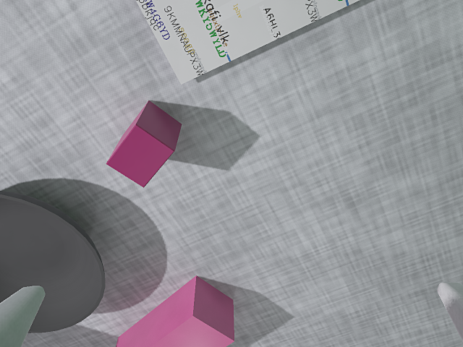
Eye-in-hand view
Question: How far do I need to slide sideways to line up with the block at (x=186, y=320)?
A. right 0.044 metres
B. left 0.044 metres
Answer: B

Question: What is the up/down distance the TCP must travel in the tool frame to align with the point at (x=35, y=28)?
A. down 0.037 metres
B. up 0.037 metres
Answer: B

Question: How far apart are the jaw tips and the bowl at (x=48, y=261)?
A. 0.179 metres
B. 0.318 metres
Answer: B

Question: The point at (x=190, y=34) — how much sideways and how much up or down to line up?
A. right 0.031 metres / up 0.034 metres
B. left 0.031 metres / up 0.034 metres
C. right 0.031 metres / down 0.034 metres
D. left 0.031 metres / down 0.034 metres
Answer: B

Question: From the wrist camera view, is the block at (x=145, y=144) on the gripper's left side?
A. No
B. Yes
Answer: B

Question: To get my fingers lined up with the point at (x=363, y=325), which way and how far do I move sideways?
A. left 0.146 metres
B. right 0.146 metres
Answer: B

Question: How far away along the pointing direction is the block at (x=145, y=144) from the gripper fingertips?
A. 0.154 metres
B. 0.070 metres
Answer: A

